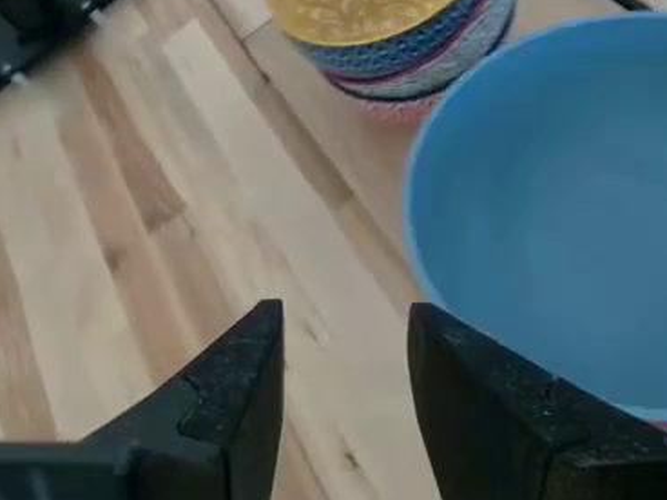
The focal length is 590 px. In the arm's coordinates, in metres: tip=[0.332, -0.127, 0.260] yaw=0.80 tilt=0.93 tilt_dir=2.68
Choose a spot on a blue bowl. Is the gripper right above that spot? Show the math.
Blue bowl: pixel (631, 214)
Spot straight below the gripper: (498, 481)
Gap right in the image ≈ 0.081 m
Gap up in the image ≈ 0.091 m
Image right, in the arm's axes = (cos(yaw), sin(yaw)) = (cos(0.80), sin(0.80)) = (0.697, 0.717)
Image up, in the arm's axes = (-sin(yaw), cos(yaw)) = (-0.717, 0.697)
Move = gap right * image right + gap up * image up = 0.081 * (0.697, 0.717) + 0.091 * (-0.717, 0.697) = (-0.009, 0.122) m
Goal = tip + move = (0.332, -0.127) + (-0.009, 0.122) = (0.323, -0.005) m
Distance to move = sqrt((-0.009)^2 + 0.122^2) = 0.122 m
Lined up (within 0.02 m)? 0.122 >= 0.02, so no
